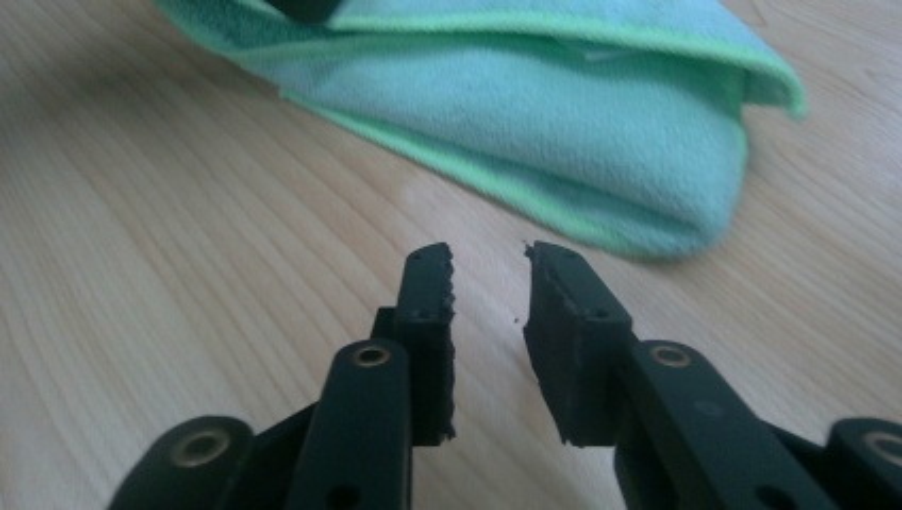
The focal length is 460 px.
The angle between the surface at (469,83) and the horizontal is 20 degrees.
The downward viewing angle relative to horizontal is 62 degrees.
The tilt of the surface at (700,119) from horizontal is 17 degrees.
